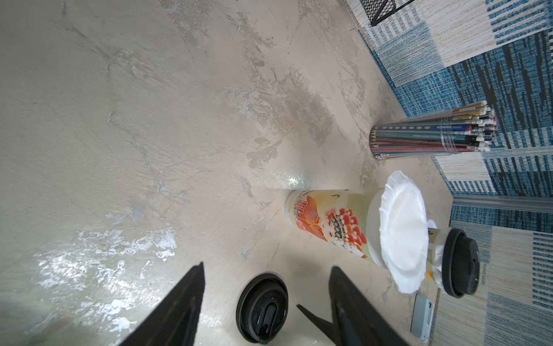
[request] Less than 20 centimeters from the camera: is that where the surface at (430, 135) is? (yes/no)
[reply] no
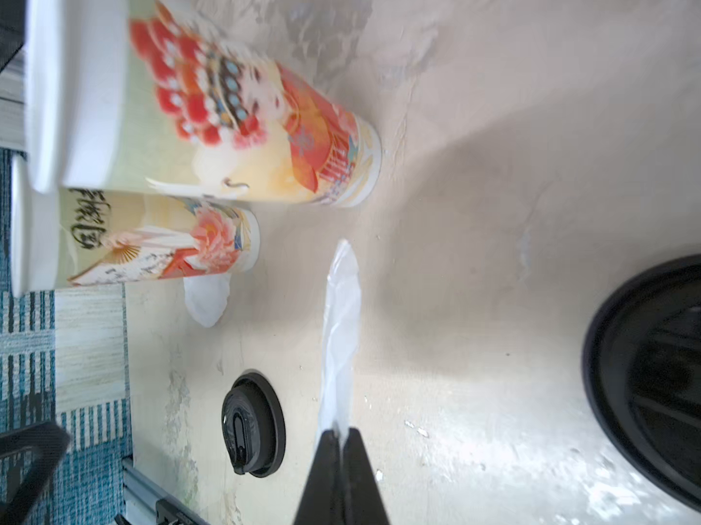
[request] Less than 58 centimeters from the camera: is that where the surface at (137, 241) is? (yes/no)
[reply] yes
